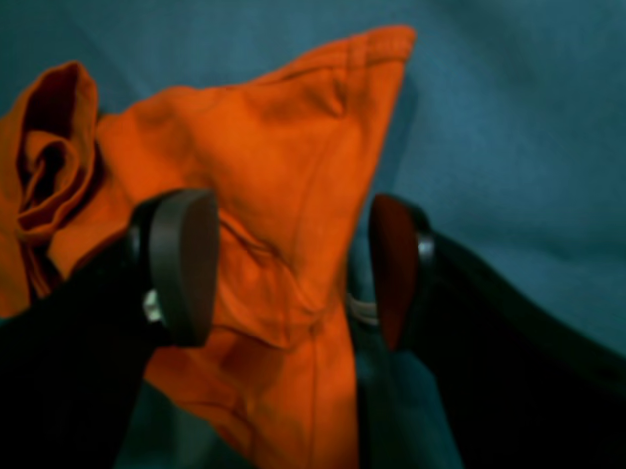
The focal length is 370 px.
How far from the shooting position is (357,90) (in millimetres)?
121

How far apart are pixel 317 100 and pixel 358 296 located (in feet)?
0.241

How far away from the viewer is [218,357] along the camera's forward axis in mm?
144

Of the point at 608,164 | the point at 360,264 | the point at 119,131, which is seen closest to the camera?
the point at 608,164

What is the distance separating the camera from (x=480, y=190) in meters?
0.123

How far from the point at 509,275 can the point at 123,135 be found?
19.0 centimetres

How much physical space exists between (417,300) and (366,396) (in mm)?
72

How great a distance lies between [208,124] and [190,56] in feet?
0.251

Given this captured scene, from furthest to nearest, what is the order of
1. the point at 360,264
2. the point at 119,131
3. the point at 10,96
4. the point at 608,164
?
the point at 10,96 > the point at 119,131 > the point at 360,264 > the point at 608,164

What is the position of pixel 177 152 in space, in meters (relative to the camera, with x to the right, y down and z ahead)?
(-0.064, -0.039, 0.170)

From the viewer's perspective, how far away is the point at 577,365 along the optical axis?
0.179ft

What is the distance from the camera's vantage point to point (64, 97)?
0.703 feet

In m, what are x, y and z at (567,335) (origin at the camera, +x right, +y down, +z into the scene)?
(0.041, 0.016, 0.061)

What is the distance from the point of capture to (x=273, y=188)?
0.131 meters

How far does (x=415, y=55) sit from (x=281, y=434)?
0.143 m

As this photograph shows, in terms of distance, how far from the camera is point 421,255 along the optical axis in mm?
78

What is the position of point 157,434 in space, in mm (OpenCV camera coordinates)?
(-84, 107, 190)

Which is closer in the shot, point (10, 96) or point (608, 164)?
point (608, 164)

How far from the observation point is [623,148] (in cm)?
10.5

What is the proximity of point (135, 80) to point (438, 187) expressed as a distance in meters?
0.192

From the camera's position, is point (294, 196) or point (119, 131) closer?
point (294, 196)

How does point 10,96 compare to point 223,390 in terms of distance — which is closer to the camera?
point 223,390

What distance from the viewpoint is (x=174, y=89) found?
0.169 m
